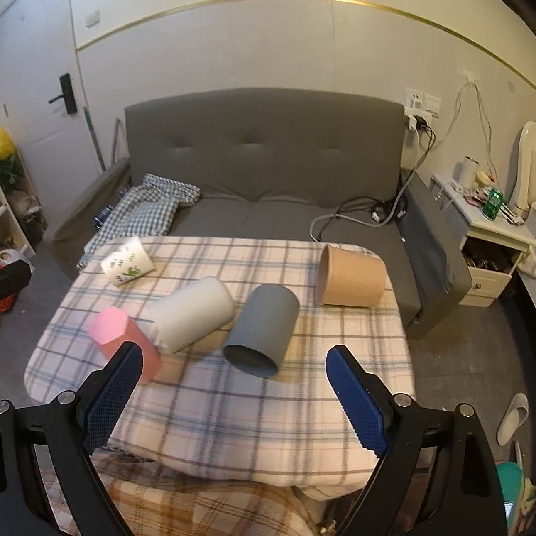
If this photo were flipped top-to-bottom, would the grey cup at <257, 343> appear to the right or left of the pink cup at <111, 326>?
right

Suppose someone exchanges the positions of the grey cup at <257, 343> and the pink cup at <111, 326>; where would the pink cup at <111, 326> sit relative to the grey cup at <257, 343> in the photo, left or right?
right

